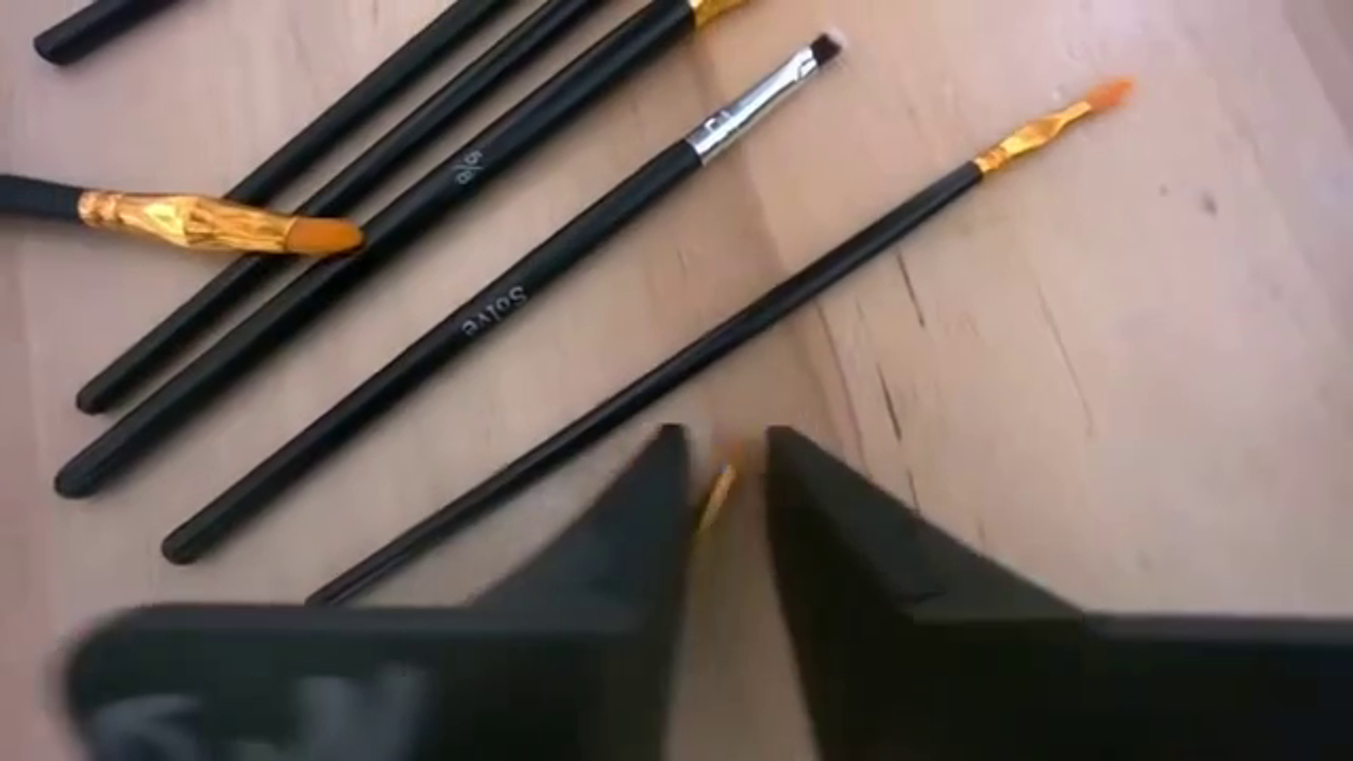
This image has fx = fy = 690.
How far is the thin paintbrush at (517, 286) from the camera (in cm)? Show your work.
Actual size ≈ 12.4 cm
Endpoints: (172, 558), (832, 40)
Size in pixels = √((832 − 172)² + (558 − 40)²) = 839 px
Depth = focal length × actual size / size in pixels = 690 × 12.4 / 839 = 10.2 cm
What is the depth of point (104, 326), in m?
0.10
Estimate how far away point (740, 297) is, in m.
0.10
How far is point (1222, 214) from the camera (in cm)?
10.9
